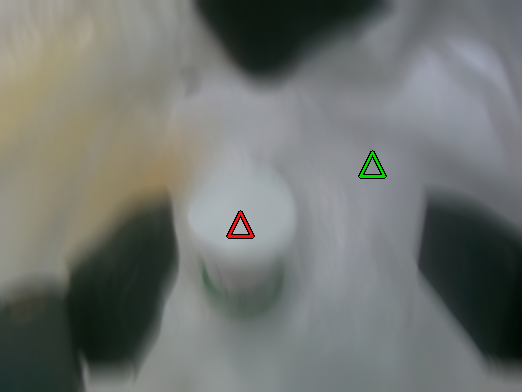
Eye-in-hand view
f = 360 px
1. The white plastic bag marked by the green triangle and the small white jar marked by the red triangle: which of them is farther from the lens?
The white plastic bag.
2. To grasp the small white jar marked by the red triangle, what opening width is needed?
~3.3 centimetres.
